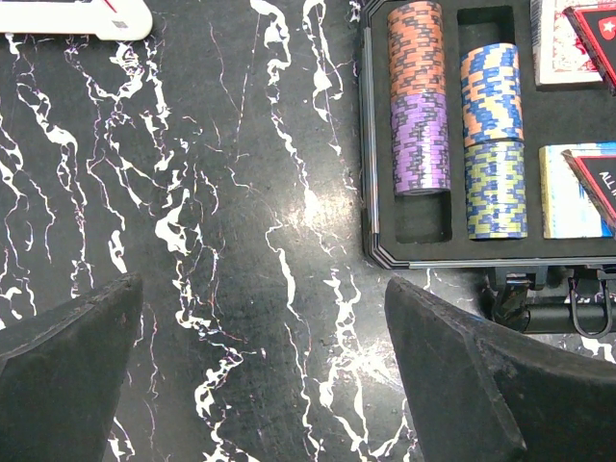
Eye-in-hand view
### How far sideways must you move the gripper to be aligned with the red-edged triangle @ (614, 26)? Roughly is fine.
24 centimetres right

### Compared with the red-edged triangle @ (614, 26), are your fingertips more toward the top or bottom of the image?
bottom

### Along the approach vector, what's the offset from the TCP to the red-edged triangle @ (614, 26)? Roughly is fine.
20 centimetres

